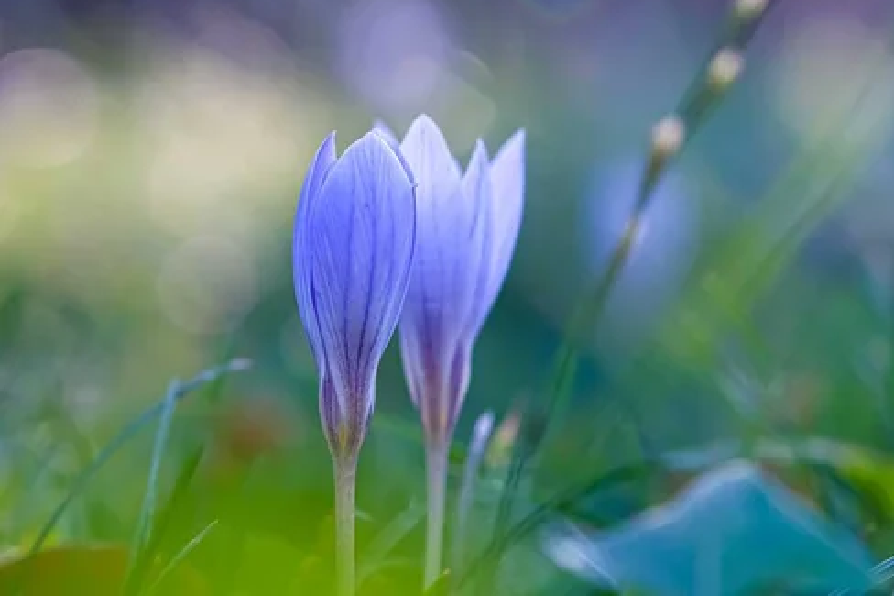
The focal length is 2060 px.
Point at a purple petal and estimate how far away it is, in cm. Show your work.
Position in the image: (435, 270)
Edge pixels: (431, 428), (435, 123)
Apparent size = sqrt((435 - 431)**2 + (428 - 123)**2) = 305 px
Real size ~ 4.5 cm
Depth = focal length * real size / apparent size = 2060 * 4.5 / 305 = 30.4 cm
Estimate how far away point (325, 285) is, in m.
0.286
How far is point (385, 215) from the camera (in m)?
0.280
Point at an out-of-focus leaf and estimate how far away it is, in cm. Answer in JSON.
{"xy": [847, 463], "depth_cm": 40.5}
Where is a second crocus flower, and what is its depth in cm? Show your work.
Position in the image: (455, 285)
Edge pixels: (425, 582), (477, 145)
Apparent size = sqrt((477 - 425)**2 + (582 - 145)**2) = 440 px
Real size ~ 6.6 cm
Depth = focal length * real size / apparent size = 2060 * 6.6 / 440 = 30.9 cm
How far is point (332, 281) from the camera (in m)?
0.286
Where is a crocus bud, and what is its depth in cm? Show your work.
Position in the image: (352, 275)
Edge pixels: (341, 459), (359, 140)
Apparent size = sqrt((359 - 341)**2 + (459 - 140)**2) = 320 px
Real size ~ 4.4 cm
Depth = focal length * real size / apparent size = 2060 * 4.4 / 320 = 28.3 cm
